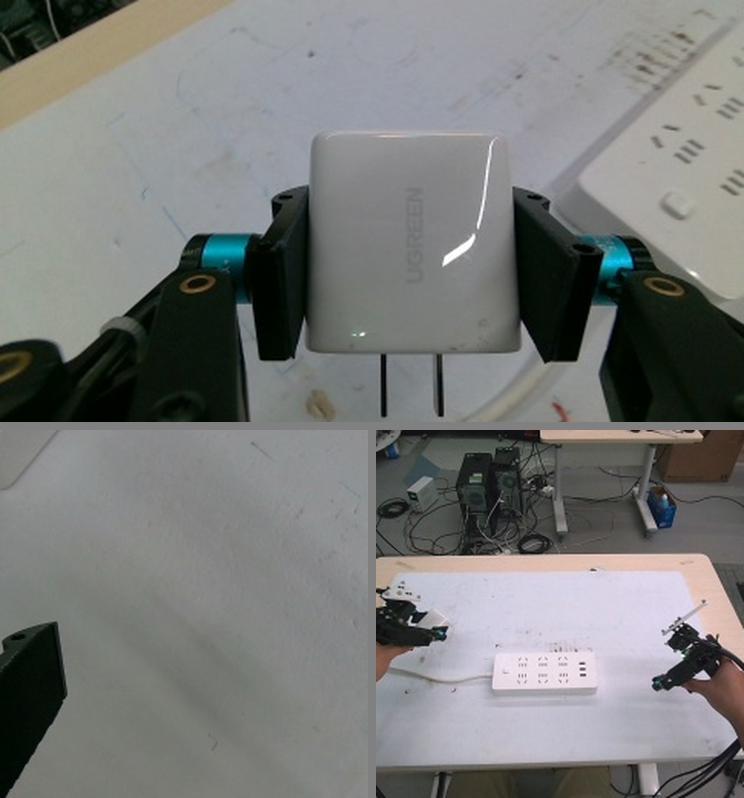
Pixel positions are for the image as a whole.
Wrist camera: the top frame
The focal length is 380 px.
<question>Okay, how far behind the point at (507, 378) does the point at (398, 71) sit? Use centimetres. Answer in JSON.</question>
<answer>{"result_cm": 8.6}</answer>
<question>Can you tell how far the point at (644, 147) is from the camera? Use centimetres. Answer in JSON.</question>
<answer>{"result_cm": 20.2}</answer>
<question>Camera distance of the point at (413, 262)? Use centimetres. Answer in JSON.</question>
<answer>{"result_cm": 8.9}</answer>
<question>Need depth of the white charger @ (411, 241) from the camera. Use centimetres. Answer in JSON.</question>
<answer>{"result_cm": 9.0}</answer>
